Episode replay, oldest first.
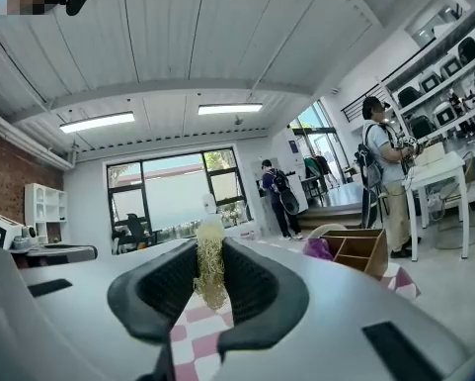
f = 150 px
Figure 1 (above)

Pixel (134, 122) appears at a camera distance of 222 centimeters.
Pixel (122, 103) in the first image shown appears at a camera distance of 165 centimeters.
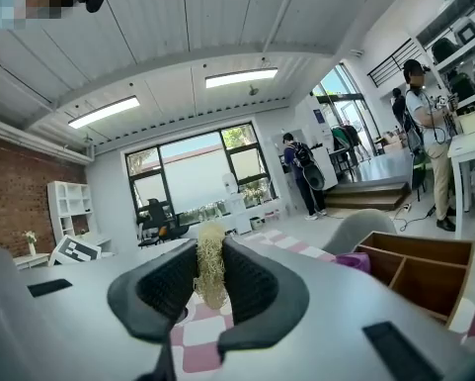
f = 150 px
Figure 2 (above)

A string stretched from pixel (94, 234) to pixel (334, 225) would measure 467 centimeters.
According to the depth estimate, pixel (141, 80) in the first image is 142 centimeters from the camera.
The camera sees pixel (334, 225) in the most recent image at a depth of 221 centimeters.
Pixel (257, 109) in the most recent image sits 355 centimeters from the camera.
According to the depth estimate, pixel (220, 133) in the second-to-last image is 388 centimeters from the camera.
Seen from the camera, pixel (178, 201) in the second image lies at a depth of 346 centimeters.
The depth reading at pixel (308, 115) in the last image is 398 centimeters.
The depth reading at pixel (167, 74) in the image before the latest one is 149 centimeters.
